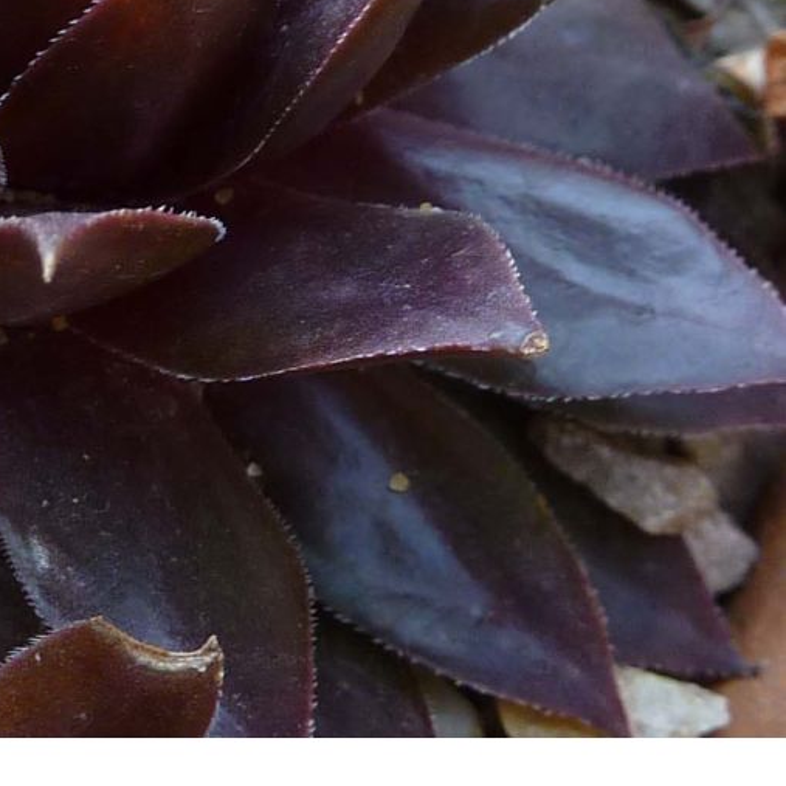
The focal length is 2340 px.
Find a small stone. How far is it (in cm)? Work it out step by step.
Position in the image: (628, 476)
Opposite edges: (530, 428), (707, 513)
Apparent size = √((707 - 530)² + (513 - 428)²) = 196 px
Physical size ≈ 1.3 cm
Distance = focal length × physical size / apparent size = 2340 × 1.3 / 196 = 15.5 cm
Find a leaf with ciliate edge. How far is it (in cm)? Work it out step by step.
Position in the image: (321, 293)
Opposite edges: (75, 321), (517, 279)
Apparent size = √((517 - 75)² + (321 - 279)²) = 444 px
Physical size ≈ 2.4 cm
Distance = focal length × physical size / apparent size = 2340 × 2.4 / 444 = 12.6 cm
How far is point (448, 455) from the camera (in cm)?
14.3
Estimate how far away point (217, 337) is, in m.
0.130
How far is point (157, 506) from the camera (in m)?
0.133
